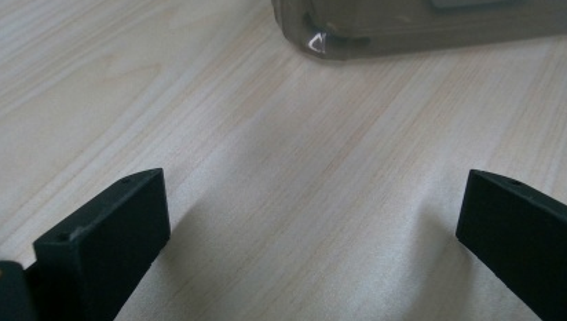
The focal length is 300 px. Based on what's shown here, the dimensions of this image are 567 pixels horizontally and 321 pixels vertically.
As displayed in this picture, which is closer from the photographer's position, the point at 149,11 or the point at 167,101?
the point at 167,101

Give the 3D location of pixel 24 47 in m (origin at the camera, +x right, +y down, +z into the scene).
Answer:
(-0.117, -0.051, 0.135)

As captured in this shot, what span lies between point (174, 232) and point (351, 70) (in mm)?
95

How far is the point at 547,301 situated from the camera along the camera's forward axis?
6.2 centimetres

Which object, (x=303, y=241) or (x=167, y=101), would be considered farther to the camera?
(x=167, y=101)

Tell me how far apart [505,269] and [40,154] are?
154 millimetres

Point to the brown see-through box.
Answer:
[420,19]

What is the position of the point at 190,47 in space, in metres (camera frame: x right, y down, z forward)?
(-0.042, -0.051, 0.134)

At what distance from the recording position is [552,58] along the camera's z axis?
130 millimetres

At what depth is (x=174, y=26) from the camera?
0.459ft

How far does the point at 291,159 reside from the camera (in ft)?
0.36

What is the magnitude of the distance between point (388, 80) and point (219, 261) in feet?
0.32

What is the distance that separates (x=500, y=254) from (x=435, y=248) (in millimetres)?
25

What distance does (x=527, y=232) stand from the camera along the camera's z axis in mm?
65

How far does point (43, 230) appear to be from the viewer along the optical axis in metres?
0.10

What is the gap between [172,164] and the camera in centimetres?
11.0

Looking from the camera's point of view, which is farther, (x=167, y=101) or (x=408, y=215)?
(x=167, y=101)

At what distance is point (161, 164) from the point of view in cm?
11.0
